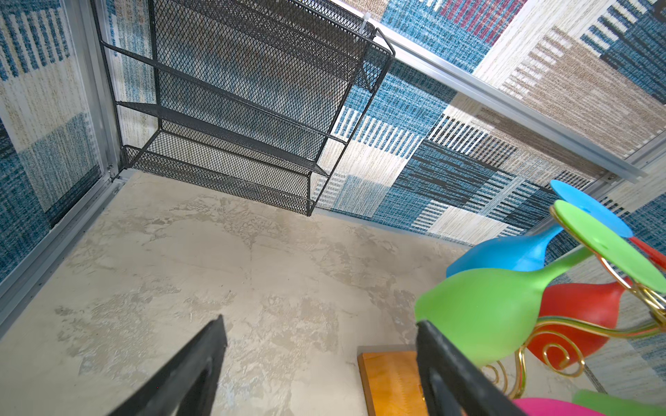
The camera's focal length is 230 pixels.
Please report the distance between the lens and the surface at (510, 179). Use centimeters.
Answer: 64.5 centimeters
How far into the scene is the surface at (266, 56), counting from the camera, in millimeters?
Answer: 414 millimeters
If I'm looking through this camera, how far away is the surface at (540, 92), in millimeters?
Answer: 488 millimeters
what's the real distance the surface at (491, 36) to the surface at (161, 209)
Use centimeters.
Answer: 67.5 centimeters
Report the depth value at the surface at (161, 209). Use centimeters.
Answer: 44.5 centimeters
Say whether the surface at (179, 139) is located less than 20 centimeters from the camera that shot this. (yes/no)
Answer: no
